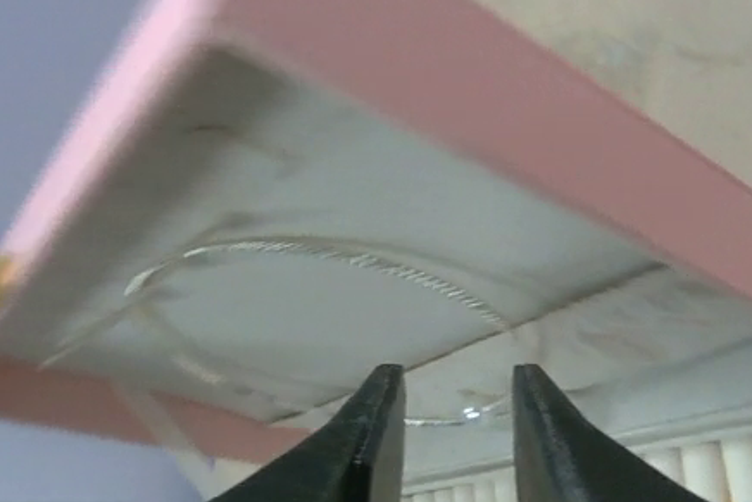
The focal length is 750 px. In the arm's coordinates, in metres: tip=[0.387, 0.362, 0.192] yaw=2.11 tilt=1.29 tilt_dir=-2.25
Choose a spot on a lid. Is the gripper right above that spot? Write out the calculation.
Lid: at (347, 194)
Where the gripper would land: (723, 405)
Offset right in the image ≈ -0.007 m
Offset up in the image ≈ 0.035 m
Image right, in the arm's axes = (cos(yaw), sin(yaw)) = (cos(2.11), sin(2.11)) = (-0.513, 0.858)
Image up, in the arm's axes = (-sin(yaw), cos(yaw)) = (-0.858, -0.513)
Move = offset right × image right + offset up × image up = -0.007 × (-0.513, 0.858) + 0.035 × (-0.858, -0.513) = (-0.026, -0.024) m
Goal = tip + move = (0.387, 0.362) + (-0.026, -0.024) = (0.361, 0.338) m
Distance to move = √((-0.026)² + (-0.024)²) = 0.035 m
Lined up (within 0.02 m)? 0.035 ≥ 0.02, so no
